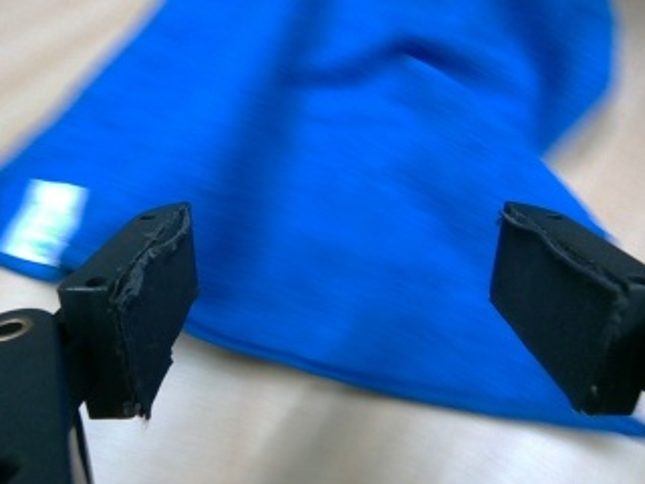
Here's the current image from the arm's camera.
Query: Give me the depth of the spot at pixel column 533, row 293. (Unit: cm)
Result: I'd estimate 9.2 cm.
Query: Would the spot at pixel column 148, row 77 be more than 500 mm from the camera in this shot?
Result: Nope.
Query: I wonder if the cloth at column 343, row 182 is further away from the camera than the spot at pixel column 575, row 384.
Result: Yep.
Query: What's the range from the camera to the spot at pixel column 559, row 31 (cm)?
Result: It's 23.9 cm away.
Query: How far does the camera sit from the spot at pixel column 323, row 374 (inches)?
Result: The spot at pixel column 323, row 374 sits about 5.9 in away.
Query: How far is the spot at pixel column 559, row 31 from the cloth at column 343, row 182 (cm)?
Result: Estimated: 15.8 cm.
